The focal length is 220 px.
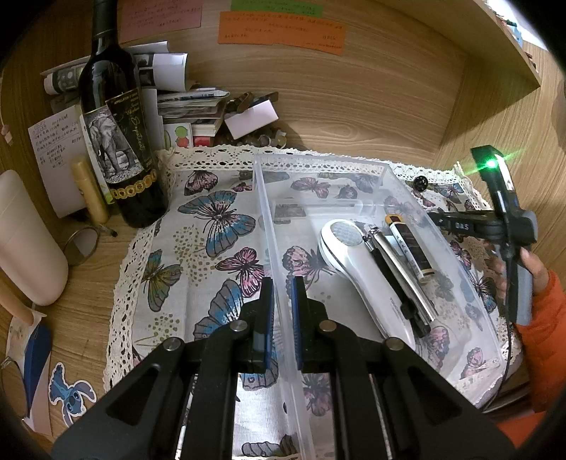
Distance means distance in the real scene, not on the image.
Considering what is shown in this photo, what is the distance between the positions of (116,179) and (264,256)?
0.181 meters

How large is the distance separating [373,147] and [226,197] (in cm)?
33.5

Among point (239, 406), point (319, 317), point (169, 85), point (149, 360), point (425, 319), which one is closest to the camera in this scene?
point (149, 360)

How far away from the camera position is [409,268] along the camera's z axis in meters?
0.166

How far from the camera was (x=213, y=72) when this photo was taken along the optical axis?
0.273m

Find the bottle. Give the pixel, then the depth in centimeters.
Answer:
[117,134], 14.8 centimeters

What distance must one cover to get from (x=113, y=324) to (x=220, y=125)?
0.275 m

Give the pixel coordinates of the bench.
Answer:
[88, 290]

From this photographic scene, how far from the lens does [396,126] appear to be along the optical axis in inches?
15.13

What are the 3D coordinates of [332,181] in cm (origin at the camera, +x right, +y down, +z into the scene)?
(5.5, -5.1, 22.9)

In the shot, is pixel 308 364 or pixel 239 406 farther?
pixel 239 406

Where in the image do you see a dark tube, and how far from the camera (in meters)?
(410,248), 0.172 meters

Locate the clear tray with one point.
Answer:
[272, 226]

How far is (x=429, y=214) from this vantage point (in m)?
0.269

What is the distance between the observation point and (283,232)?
0.782 ft

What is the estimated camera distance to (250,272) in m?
0.196

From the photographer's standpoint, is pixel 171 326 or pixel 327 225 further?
pixel 327 225

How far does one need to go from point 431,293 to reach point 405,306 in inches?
3.09

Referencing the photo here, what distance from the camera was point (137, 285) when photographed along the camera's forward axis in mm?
173

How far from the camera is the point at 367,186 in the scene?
0.787ft

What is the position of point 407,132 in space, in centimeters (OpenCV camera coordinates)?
(28.2, -21.4, 39.5)
